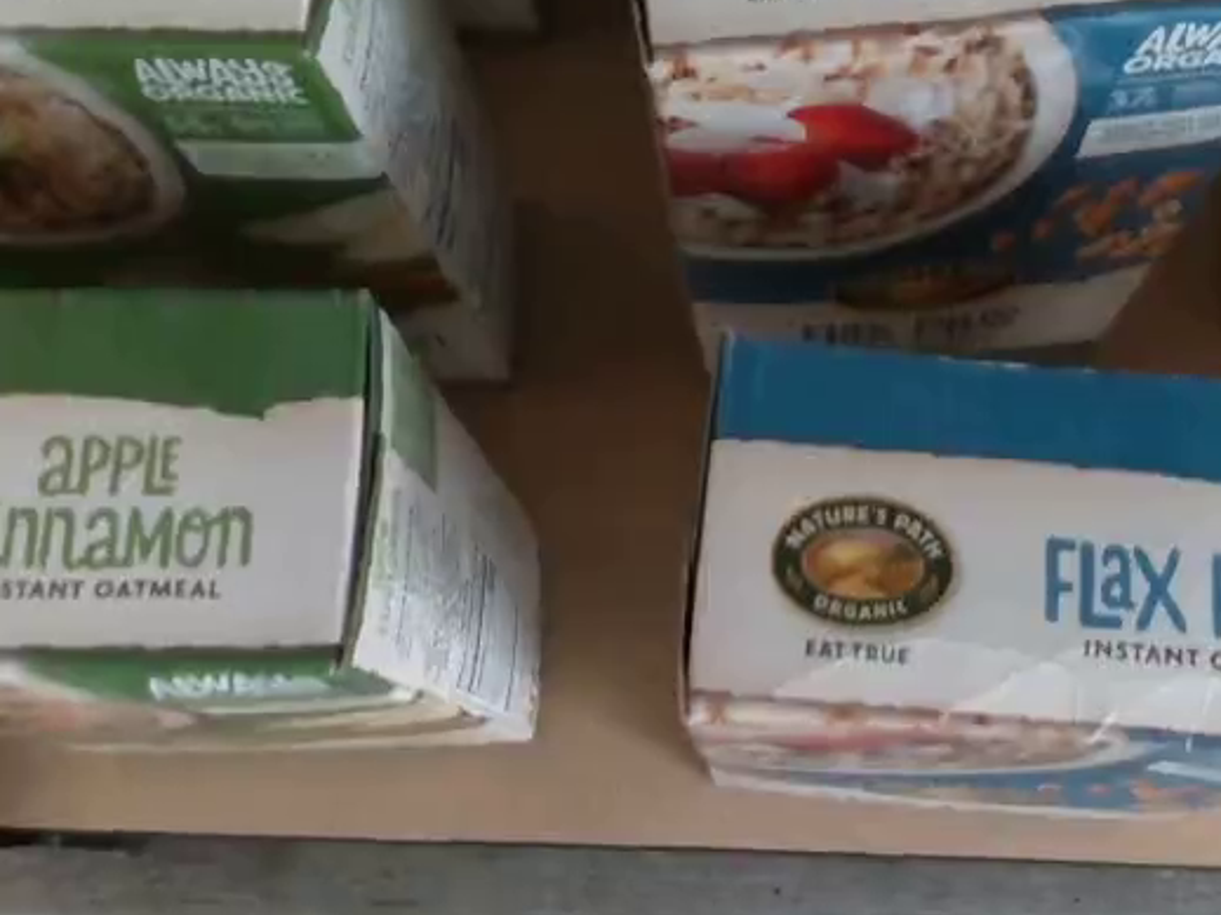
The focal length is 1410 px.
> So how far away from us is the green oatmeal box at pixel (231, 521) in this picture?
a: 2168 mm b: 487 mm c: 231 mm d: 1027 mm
c
